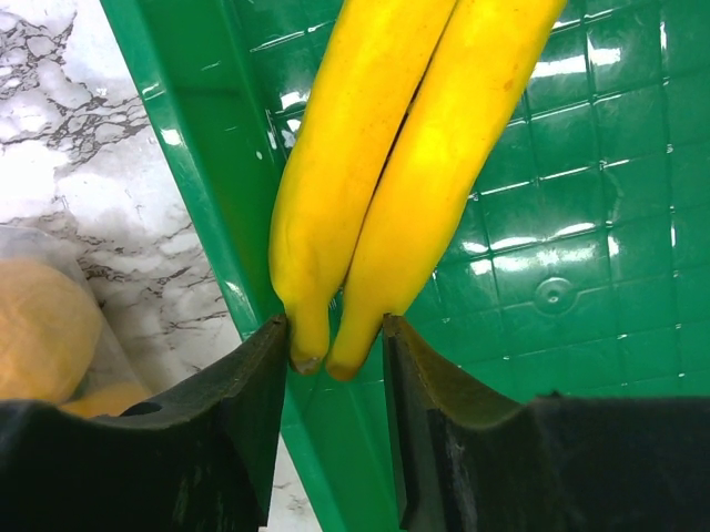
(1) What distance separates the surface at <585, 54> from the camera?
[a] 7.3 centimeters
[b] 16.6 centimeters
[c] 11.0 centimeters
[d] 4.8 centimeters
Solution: [b]
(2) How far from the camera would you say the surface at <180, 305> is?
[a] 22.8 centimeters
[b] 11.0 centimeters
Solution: [a]
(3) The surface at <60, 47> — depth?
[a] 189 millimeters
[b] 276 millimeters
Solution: [a]
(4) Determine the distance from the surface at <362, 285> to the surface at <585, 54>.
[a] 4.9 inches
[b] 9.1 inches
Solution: [a]
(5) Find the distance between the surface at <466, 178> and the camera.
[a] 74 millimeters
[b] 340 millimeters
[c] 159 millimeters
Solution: [c]
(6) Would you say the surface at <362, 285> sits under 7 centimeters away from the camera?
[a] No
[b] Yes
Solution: [a]
